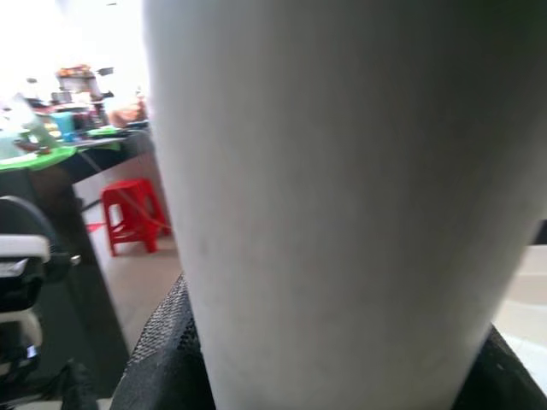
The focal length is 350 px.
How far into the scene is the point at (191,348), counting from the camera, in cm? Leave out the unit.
6.3

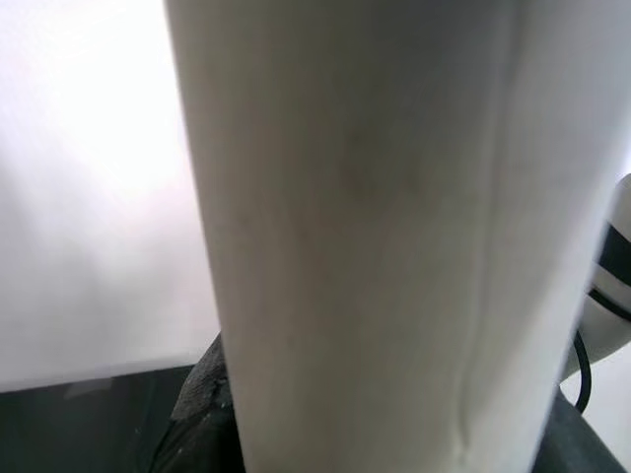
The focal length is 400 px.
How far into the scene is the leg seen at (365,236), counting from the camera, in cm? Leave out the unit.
7.9

